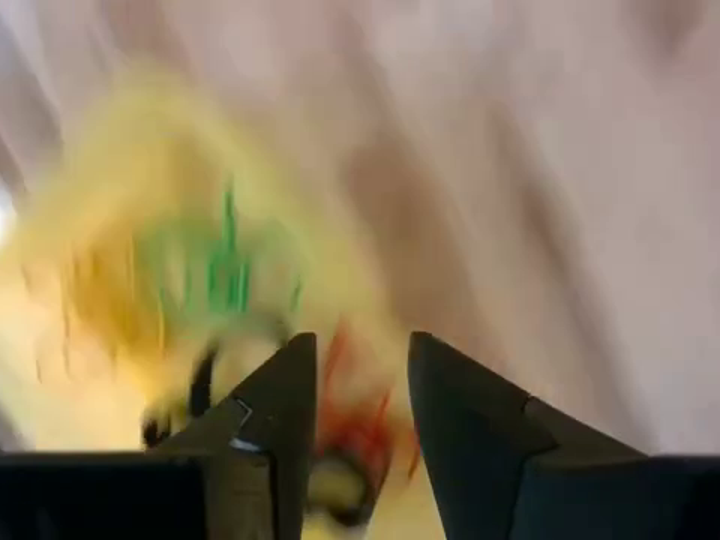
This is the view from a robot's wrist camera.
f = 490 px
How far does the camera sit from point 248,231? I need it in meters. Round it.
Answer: 0.25
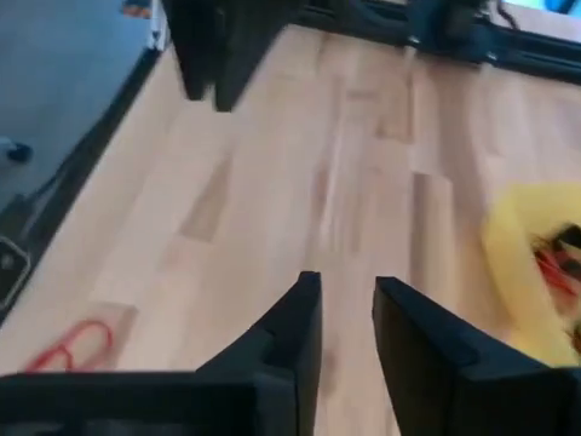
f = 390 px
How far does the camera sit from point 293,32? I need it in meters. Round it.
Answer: 0.53
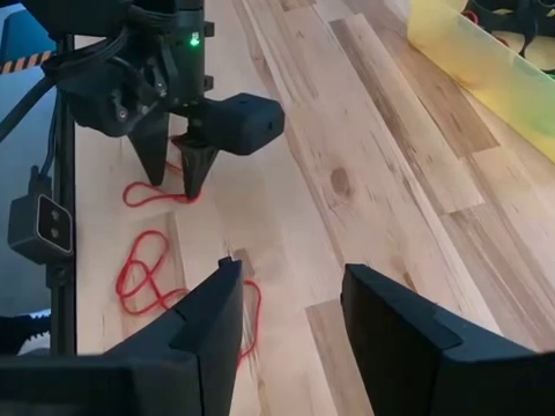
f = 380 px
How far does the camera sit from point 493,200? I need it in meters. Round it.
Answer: 0.33
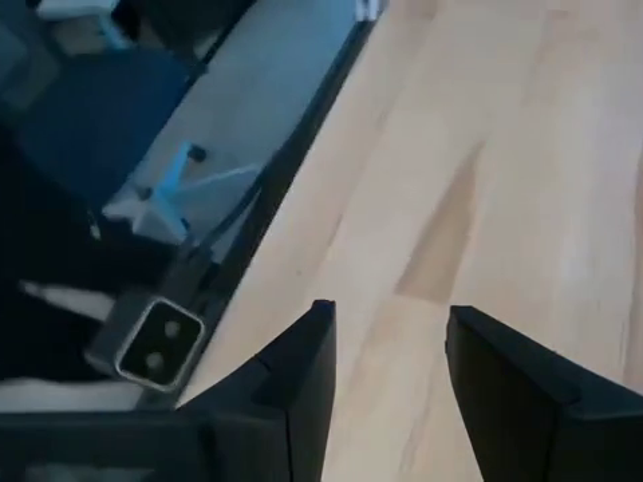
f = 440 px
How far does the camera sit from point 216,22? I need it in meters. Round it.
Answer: 2.25
